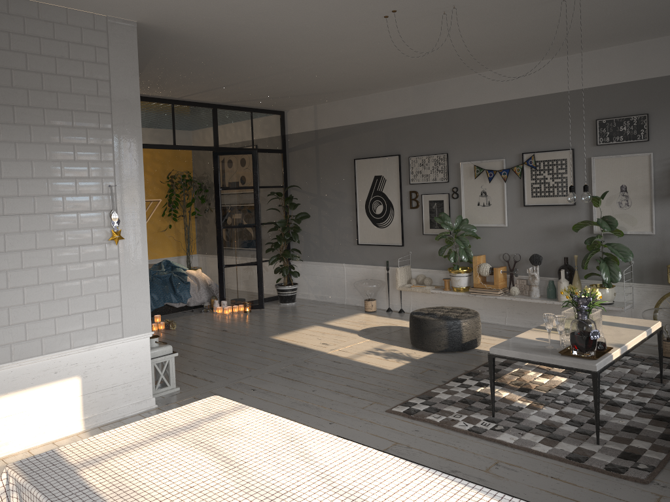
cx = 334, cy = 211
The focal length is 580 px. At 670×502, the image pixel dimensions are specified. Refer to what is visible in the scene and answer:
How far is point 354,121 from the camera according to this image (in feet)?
27.2

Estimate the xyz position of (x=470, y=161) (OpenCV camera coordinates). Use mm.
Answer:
(1646, -603, 7018)

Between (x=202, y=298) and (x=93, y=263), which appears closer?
(x=93, y=263)

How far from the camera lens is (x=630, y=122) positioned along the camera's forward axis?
578 centimetres

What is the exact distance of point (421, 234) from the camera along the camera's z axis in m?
7.60

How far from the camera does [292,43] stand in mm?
5257

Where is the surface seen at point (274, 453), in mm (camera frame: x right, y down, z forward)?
(-191, 767, 1830)

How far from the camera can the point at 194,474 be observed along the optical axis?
1712mm

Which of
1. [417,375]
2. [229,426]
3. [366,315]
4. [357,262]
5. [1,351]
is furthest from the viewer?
[357,262]

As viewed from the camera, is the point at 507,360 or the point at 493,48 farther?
the point at 493,48

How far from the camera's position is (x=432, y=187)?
7452mm

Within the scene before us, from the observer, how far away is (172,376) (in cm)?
489

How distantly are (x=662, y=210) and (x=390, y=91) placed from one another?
366 centimetres

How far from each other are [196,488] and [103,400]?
9.80 feet

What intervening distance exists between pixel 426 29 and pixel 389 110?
9.44 feet

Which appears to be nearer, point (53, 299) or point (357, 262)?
point (53, 299)

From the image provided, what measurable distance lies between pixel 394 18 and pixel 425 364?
10.1 feet

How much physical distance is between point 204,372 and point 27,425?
1.75 meters

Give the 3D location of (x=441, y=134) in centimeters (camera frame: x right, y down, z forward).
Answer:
(135, -97, 731)

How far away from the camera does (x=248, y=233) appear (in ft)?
27.4

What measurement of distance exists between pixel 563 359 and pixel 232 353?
3.49 metres

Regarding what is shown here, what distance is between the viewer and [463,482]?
5.26ft

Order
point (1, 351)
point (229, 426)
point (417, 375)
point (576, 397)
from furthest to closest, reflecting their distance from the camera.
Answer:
point (417, 375), point (576, 397), point (1, 351), point (229, 426)
